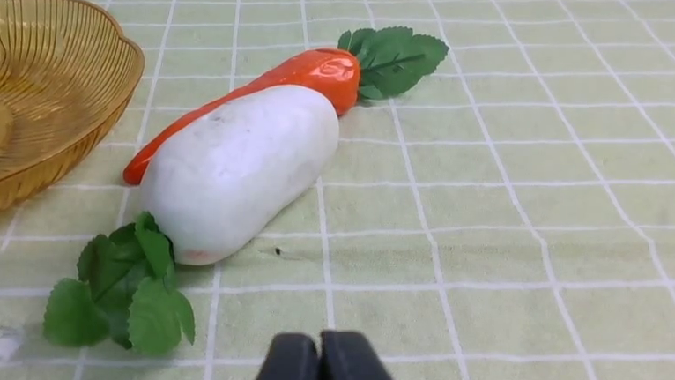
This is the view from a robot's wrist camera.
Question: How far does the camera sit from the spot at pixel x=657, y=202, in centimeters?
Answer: 40.2 cm

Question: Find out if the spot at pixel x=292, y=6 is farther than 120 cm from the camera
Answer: no

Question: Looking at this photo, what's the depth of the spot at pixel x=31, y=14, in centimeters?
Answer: 48.1 cm

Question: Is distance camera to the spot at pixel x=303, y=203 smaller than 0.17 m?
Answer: no

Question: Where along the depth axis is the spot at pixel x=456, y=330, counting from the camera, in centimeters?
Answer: 32.3 cm

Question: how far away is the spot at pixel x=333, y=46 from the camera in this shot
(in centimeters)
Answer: 54.0 cm

